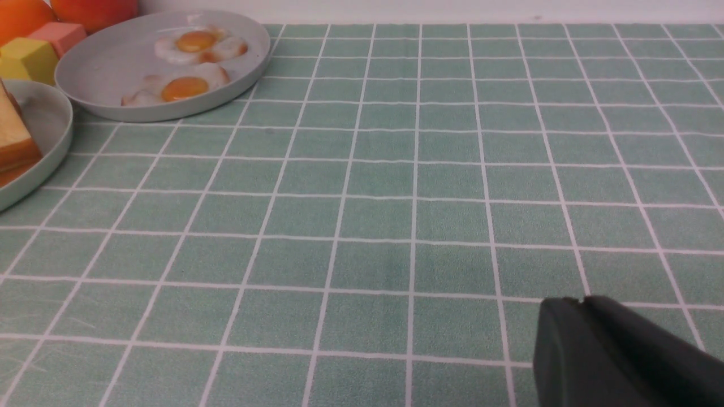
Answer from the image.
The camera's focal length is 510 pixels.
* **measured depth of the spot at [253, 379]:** 25.3 cm
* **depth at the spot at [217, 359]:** 26.1 cm
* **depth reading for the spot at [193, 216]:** 33.8 cm
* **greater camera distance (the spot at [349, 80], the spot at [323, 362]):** the spot at [349, 80]
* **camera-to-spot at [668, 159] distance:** 36.0 cm
